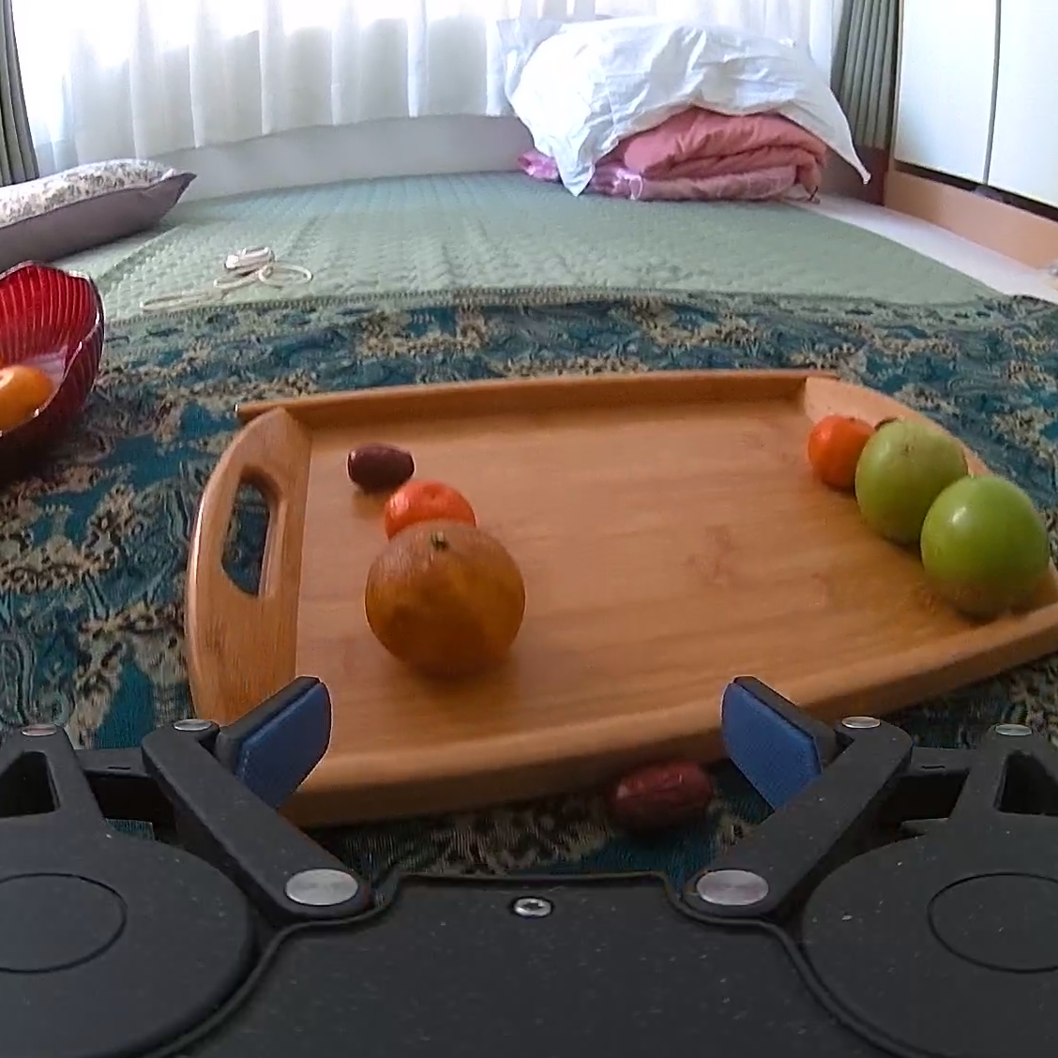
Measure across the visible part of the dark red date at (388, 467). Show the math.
Actual size ≈ 3.3 cm
Opposite edges: (346, 470), (414, 466)
Size in pixels = √((414 − 346)² + (470 − 466)²) = 68 px
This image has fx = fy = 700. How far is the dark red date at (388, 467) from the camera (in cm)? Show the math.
Distance from the camera = focal length × actual size / size in pixels = 700 × 3.3 / 68 = 34.0 cm
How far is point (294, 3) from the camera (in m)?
1.23
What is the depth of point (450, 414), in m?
0.40
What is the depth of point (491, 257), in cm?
79.7
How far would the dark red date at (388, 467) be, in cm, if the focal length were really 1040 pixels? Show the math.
Distance from the camera = focal length × actual size / size in pixels = 1040 × 3.3 / 68 = 50.5 cm
